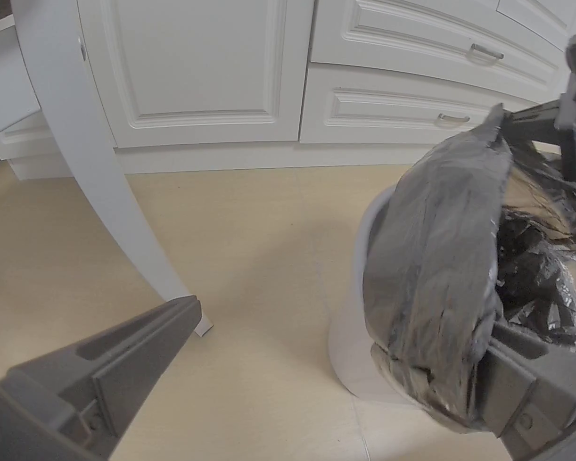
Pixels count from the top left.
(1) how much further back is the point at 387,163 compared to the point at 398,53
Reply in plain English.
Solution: Relative to the point at 398,53, the point at 387,163 is further back by 10.2 in.
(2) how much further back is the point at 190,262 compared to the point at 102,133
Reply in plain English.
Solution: Relative to the point at 102,133, the point at 190,262 is further back by 12.6 in.
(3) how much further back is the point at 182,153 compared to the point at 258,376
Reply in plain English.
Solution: Relative to the point at 258,376, the point at 182,153 is further back by 7.0 in.
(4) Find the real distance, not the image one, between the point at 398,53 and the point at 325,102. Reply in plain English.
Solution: Straight-line distance, the point at 398,53 to the point at 325,102: 6.9 in.
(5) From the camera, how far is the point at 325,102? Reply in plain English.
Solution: The point at 325,102 has a depth from the camera of 17.2 in.
